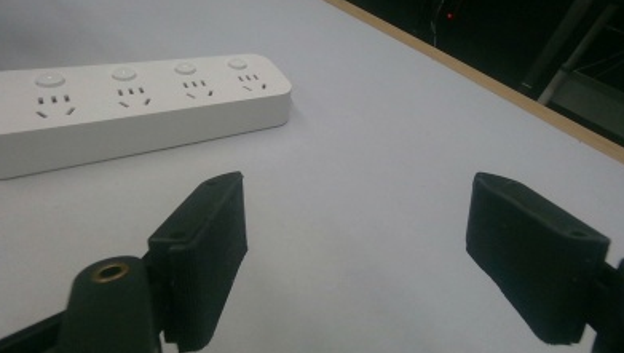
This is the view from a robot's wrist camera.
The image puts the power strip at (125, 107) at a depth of 22.2 cm.
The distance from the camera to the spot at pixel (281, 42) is 41.4 cm.
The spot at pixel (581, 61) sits 141.6 cm from the camera.
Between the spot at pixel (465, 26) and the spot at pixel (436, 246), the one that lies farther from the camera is the spot at pixel (465, 26).
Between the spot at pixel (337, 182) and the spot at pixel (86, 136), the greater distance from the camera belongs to the spot at pixel (337, 182).
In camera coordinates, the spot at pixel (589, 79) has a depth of 138.9 cm.
